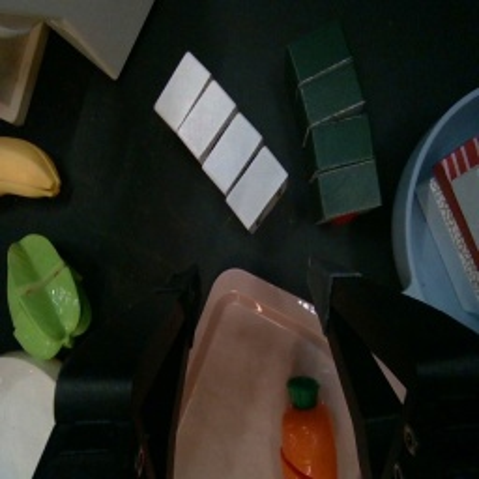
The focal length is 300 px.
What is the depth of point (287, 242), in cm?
21.4
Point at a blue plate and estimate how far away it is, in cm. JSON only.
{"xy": [429, 277], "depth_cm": 19.6}
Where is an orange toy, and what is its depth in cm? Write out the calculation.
Pixel: (300, 427)
Edges: (283, 427), (332, 427)
Size in the image = 332 − 283 = 49 px
Physical size ≈ 3.0 cm
Distance from the camera = focal length × physical size ÷ size in the image = 300 × 3.0 ÷ 49 = 18.4 cm
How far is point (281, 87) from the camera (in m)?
0.22
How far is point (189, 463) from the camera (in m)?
0.21
